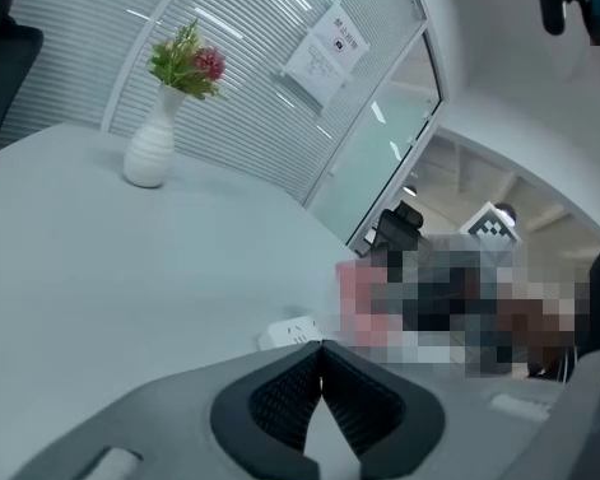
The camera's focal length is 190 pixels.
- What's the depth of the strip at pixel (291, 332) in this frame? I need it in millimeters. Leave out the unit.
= 199
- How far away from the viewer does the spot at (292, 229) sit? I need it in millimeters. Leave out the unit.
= 578
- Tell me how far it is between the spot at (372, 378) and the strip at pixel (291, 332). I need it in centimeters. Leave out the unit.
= 15.1
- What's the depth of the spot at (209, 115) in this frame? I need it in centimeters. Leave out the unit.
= 69.0
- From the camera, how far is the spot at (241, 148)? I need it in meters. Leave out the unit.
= 0.854
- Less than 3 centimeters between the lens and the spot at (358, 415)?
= nope
